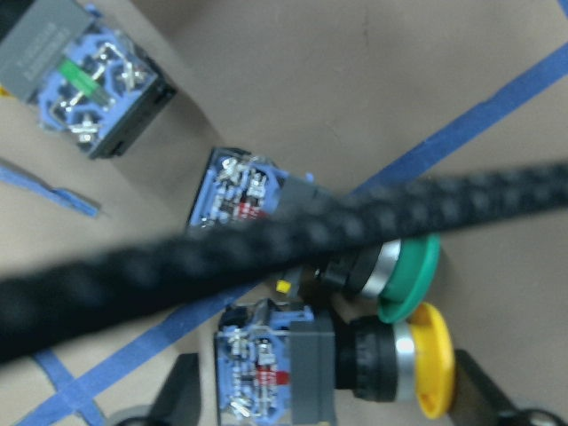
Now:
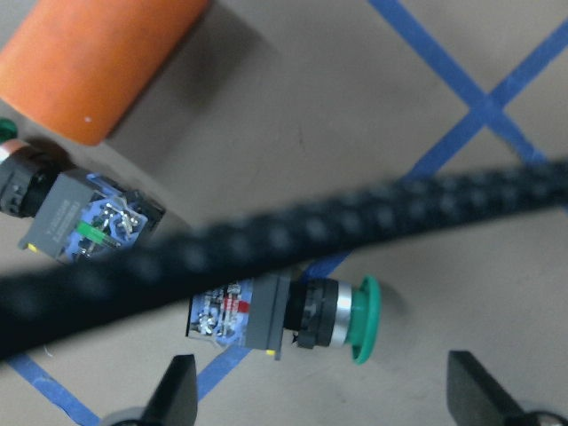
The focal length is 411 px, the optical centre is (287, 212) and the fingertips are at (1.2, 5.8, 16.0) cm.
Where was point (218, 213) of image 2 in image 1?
[247, 107]
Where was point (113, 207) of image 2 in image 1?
[114, 48]
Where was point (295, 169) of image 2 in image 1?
[350, 70]
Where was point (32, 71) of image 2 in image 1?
out of view
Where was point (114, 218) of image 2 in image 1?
[113, 66]
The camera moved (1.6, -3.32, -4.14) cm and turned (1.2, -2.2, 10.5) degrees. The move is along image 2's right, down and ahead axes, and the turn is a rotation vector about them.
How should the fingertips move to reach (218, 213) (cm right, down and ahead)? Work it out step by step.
Same point in image 1: (247, 107)
Lens distortion: small
With the camera's turn undone = (247, 107) rotated by (-1.2, 2.2, -10.5) degrees = (245, 124)
Shift in y = 124 - 213 = -89 px
Pixels from centre = 124 - 212 = -88 px
Depth = (focal length × move down - pixels from centre × move ahead) / shift = (411 × (-3.32) - (-88) × (-4.14)) / (-89) = (-1364.52 - 364.32) / (-89) = -1728.84 / (-89) = 19.4 cm
Right of the camera = (x - centre x) × depth / focal length = (218 - 287) × 19.4 / 411 = -3.3 cm
Down from the camera = (y - centre y) × depth / focal length = (213 - 212) × 19.4 / 411 = 0.0 cm
From the fingertips = (right, down, depth) - fingertips = (-3.3, 0.0, 19.4) - (1.2, 5.8, 16.0) = (-4.5, -5.8, 3.4) cm
If I closed now, would that point be between the fingertips? no
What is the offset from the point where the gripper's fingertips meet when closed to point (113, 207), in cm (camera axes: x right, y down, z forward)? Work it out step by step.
Same point in image 1: (114, 48)
Lens distortion: small
With the camera's turn undone = (114, 48) rotated by (-1.2, 2.2, -10.5) degrees = (108, 92)
Shift in y = 92 - 207 = -115 px
Pixels from centre = 92 - 212 = -120 px
Depth = (focal length × move down - pixels from centre × move ahead) / shift = (411 × (-3.32) - (-120) × (-4.14)) / (-115) = (-1364.52 - 496.8) / (-115) = -1861.32 / (-115) = 16.2 cm
Right of the camera = (x - centre x) × depth / focal length = (113 - 287) × 16.2 / 411 = -6.9 cm
Down from the camera = (y - centre y) × depth / focal length = (207 - 212) × 16.2 / 411 = -0.2 cm
From the fingertips = (right, down, depth) - fingertips = (-6.9, -0.2, 16.2) - (1.2, 5.8, 16.0) = (-8.1, -6.0, 0.2) cm
If I closed now, would that point be between the fingertips? no
